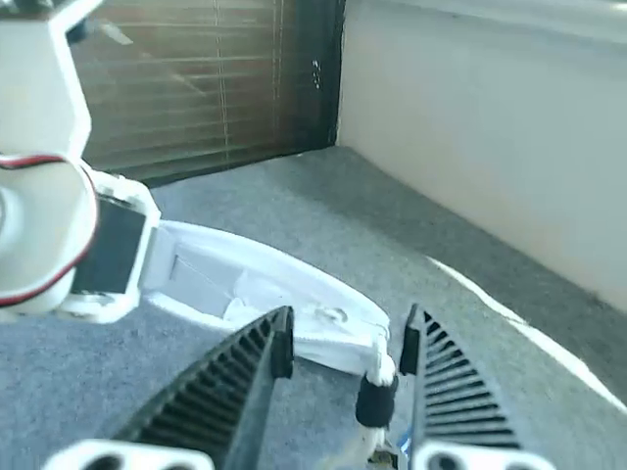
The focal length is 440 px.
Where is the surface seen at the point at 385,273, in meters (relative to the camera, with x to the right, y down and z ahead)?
(0.066, 0.041, 0.473)

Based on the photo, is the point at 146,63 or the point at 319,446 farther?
the point at 146,63

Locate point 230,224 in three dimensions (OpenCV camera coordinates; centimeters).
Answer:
(-11.3, -1.3, 53.4)

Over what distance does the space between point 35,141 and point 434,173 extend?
51.8cm

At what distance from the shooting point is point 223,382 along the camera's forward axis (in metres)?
0.094

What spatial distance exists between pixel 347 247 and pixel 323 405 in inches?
8.13

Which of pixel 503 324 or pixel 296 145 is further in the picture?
pixel 296 145

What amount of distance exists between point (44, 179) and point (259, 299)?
121mm

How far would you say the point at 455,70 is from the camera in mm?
513

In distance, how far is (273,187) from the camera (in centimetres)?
61.3

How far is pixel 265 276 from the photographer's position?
22.1cm

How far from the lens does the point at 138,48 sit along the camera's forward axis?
1.803 ft

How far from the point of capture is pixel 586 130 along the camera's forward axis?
41.4cm

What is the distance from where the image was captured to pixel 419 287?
45.7 centimetres

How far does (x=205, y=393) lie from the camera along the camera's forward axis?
3.54 inches

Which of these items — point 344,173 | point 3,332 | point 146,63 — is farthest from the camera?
point 344,173

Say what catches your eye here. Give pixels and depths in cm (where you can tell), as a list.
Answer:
- window blind (197,79)
- pouch (256,284): 22.5 cm
- pale wall (509,128): 47.8 cm
- pen (374,397): 18.5 cm

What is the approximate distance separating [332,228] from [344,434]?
0.863ft
